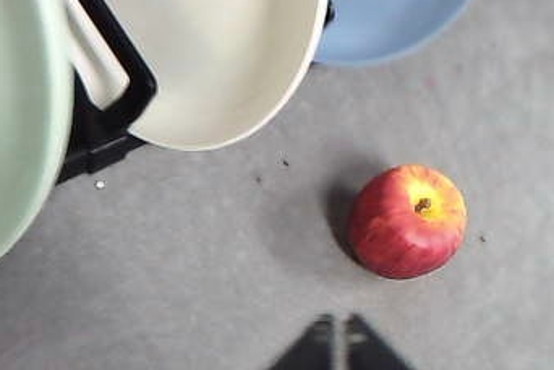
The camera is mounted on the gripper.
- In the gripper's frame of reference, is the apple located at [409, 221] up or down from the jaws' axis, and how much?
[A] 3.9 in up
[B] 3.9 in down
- B
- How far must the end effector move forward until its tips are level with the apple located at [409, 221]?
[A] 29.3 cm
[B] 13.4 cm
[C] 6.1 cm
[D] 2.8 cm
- A
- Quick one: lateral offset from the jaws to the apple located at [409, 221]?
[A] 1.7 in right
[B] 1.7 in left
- A
